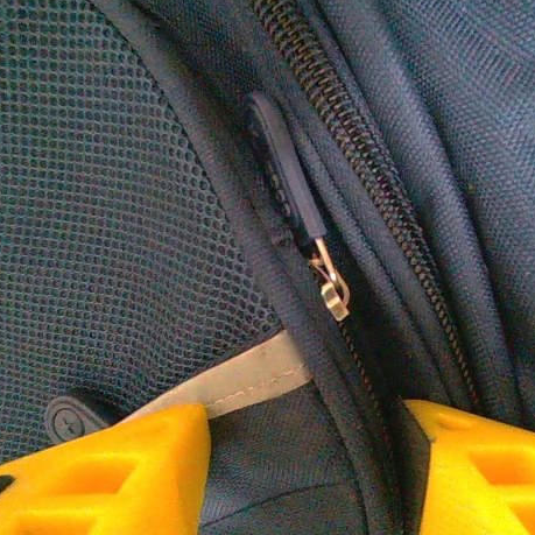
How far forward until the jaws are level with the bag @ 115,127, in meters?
Estimated 0.014 meters.
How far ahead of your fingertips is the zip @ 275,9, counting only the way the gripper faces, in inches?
Roughly 0.6 inches.
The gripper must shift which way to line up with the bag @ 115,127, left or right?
Easy: left.
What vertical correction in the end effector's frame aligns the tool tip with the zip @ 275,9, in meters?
Go 0.076 meters up.
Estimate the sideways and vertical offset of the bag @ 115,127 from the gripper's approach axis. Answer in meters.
It's 0.034 meters left and 0.057 meters up in the gripper's frame.
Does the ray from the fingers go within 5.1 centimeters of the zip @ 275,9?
No
